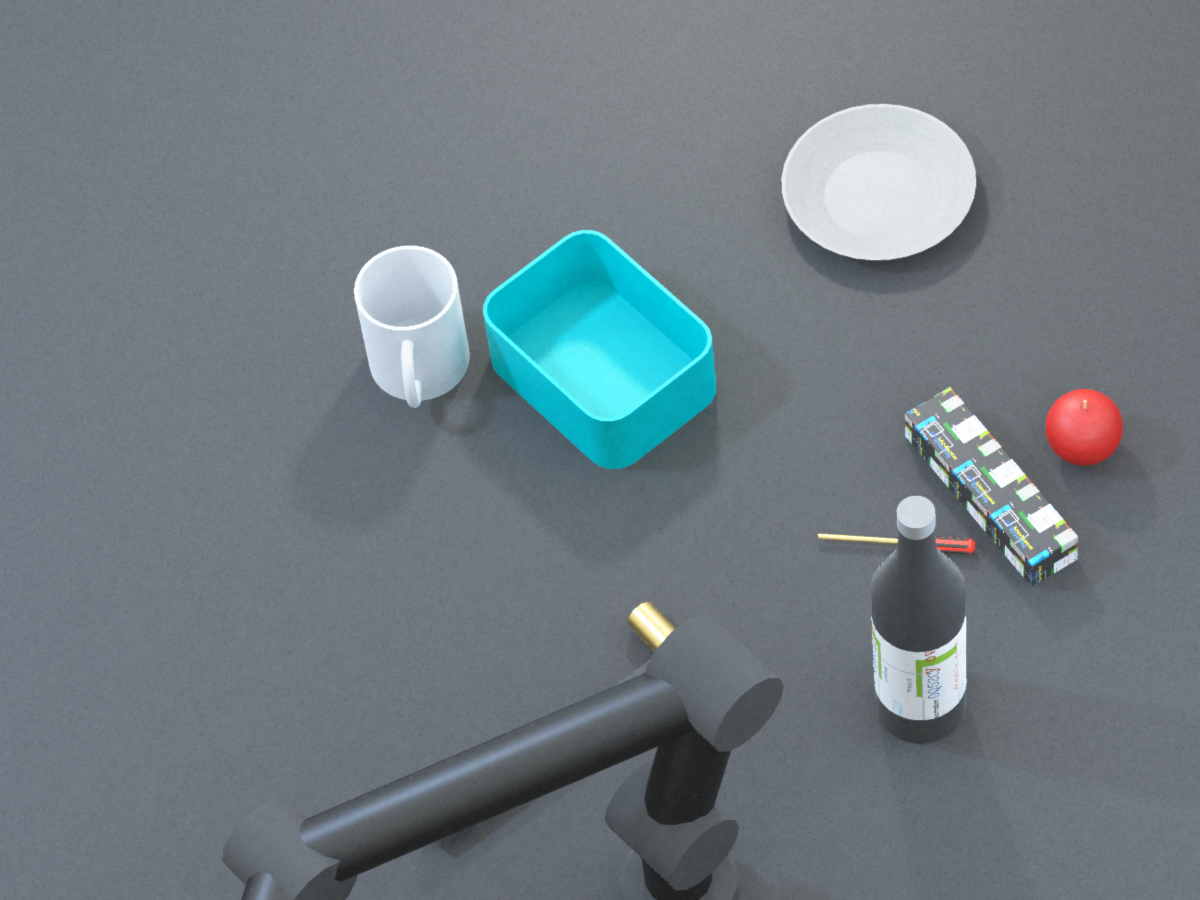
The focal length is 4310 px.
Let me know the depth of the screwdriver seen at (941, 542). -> About 3.68 meters.
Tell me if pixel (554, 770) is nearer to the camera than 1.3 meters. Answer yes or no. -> No.
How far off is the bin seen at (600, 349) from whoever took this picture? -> About 3.83 meters.
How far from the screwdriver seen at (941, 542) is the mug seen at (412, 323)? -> About 0.53 meters.
